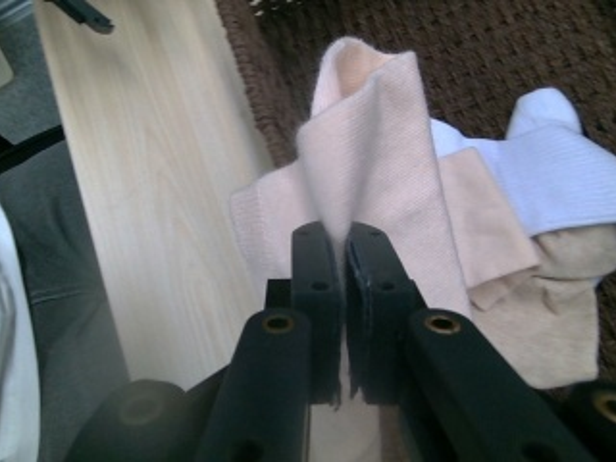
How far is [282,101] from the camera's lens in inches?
9.90

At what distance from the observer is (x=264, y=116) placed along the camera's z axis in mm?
202

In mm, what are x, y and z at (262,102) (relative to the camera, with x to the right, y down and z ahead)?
(-22, -62, 203)

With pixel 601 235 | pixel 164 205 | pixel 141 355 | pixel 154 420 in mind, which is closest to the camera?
pixel 154 420

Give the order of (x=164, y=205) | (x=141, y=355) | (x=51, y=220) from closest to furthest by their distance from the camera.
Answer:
(x=141, y=355), (x=164, y=205), (x=51, y=220)

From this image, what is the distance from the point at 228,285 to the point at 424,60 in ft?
0.72

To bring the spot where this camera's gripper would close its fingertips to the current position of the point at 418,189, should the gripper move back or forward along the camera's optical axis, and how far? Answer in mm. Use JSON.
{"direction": "forward", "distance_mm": 24}

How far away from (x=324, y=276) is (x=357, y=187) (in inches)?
1.94

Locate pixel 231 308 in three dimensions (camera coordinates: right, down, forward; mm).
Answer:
(-55, 57, 303)

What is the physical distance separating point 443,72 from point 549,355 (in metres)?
0.20

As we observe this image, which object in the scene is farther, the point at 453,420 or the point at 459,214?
the point at 459,214

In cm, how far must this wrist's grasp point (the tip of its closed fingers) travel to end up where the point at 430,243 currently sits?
4.2

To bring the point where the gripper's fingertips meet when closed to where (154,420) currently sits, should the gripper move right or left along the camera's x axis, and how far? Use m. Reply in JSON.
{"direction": "left", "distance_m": 0.026}

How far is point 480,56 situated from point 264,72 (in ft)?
0.55

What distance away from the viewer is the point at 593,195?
0.24m

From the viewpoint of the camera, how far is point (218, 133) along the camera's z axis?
0.33m

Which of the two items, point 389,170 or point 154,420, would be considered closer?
point 154,420

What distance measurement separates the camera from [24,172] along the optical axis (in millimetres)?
443

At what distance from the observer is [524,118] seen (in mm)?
279

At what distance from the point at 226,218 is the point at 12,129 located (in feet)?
3.92

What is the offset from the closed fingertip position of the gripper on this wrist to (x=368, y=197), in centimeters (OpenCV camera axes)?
(1.3, -1.7, 2.4)

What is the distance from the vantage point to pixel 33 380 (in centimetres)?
37.1

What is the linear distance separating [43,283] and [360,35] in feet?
1.22

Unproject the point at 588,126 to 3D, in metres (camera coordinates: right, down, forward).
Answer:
(0.189, -0.071, 0.284)

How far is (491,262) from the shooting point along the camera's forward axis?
9.28 inches

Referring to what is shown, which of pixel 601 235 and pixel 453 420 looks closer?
pixel 453 420

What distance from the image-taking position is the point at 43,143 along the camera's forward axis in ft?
1.80
